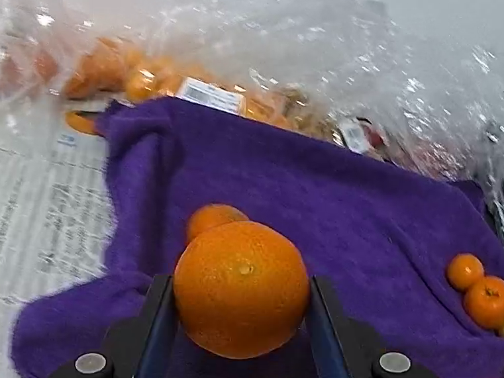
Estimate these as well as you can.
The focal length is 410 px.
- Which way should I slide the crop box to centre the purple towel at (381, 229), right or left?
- Right
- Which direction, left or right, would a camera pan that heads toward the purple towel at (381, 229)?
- Right
